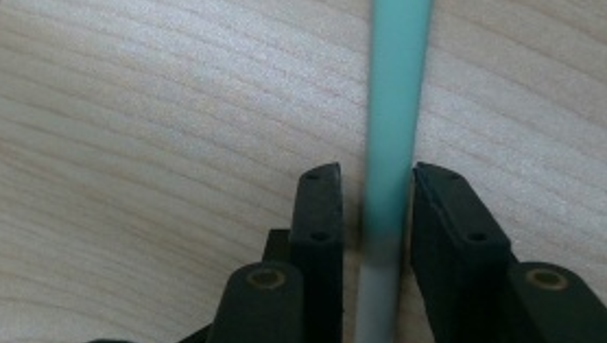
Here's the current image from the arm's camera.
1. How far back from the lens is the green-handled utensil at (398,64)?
4.2 inches.
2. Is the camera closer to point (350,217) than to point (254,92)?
Yes.
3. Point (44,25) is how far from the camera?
4.8 inches.
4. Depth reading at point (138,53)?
4.7 inches.
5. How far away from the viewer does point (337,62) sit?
4.5 inches.
